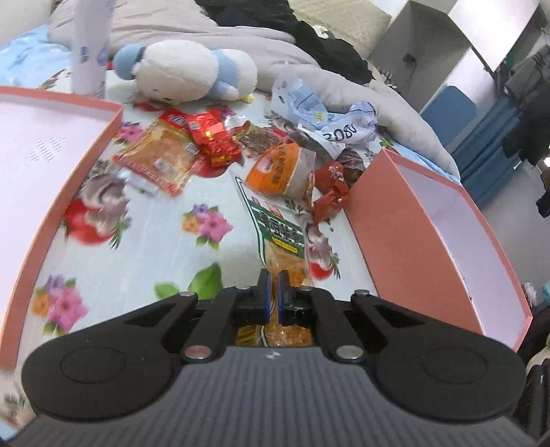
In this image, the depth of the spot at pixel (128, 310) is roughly 7.3 inches.
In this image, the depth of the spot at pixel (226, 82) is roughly 15.7 inches.
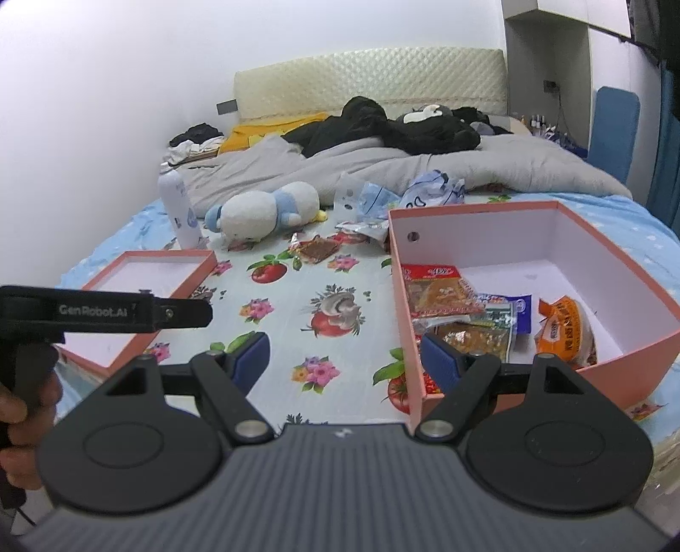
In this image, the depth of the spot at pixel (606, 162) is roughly 49.9 inches.
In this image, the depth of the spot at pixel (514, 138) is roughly 40.9 inches.
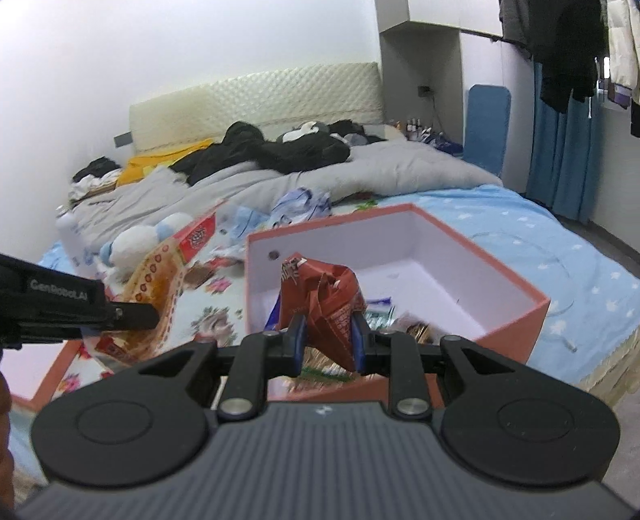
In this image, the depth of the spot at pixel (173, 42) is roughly 61.0 inches.
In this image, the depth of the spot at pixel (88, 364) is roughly 15.5 inches.
